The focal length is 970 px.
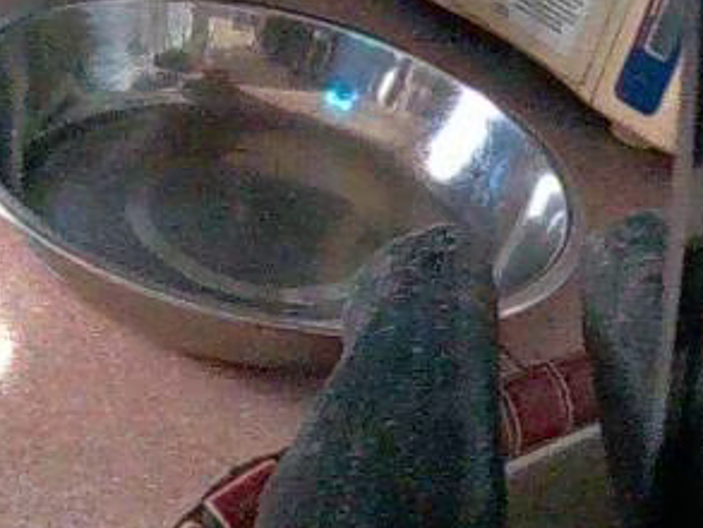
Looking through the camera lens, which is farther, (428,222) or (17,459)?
(428,222)

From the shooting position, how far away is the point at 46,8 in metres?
0.26

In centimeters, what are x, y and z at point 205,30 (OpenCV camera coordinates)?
(-4.6, -7.4, 30.2)

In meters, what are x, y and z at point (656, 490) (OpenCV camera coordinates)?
(0.021, 0.016, 0.067)

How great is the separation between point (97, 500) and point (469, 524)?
0.13 meters

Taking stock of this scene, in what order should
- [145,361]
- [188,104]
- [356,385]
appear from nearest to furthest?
[356,385] → [145,361] → [188,104]

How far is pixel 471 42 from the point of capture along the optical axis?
0.39 metres

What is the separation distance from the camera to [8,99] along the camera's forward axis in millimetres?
243

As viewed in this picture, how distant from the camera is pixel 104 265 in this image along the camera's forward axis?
0.635 ft

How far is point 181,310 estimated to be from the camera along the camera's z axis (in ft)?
0.65

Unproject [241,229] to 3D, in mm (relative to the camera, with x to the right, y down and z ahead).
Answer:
(-30, -10, 262)

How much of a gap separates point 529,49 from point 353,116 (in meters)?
0.08

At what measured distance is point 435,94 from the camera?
0.981 ft

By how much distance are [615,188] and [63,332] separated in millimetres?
199

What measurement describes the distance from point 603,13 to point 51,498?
0.23m

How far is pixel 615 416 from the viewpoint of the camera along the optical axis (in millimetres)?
80

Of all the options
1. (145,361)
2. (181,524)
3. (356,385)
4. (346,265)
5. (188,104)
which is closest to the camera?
(356,385)

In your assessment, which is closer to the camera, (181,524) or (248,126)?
(181,524)

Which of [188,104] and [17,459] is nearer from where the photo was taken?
[17,459]

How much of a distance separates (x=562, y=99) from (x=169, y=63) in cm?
15.1

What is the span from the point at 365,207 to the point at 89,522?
0.13 m

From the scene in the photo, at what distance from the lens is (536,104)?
355 mm

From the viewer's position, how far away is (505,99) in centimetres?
35.3
